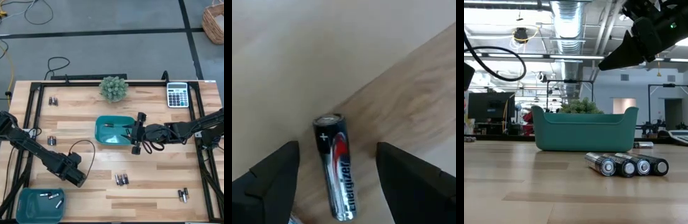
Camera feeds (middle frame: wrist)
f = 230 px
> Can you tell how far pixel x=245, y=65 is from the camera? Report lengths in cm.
8.7
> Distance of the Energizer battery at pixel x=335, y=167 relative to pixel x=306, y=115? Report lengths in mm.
25
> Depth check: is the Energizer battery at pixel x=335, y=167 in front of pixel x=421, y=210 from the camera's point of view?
No
